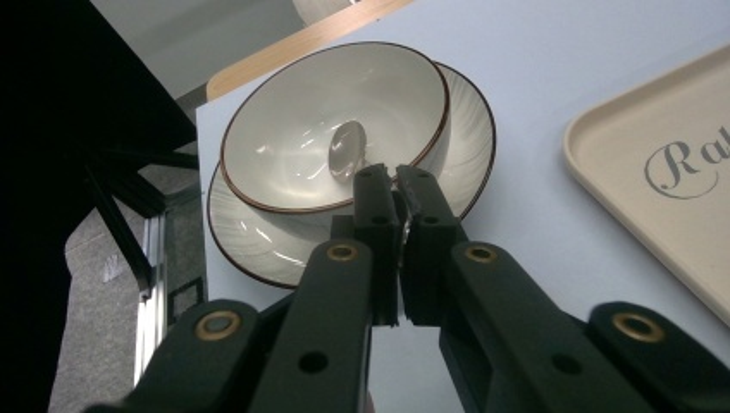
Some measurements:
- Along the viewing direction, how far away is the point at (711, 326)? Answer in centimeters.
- 14.8 centimeters.
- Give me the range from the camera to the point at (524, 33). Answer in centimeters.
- 28.8 centimeters.
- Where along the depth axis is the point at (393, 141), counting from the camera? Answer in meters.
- 0.214 meters.
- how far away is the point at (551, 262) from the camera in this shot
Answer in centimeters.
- 18.0 centimeters.
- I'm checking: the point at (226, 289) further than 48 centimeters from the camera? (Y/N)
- N.
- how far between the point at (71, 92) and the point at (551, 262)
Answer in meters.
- 1.223 meters.
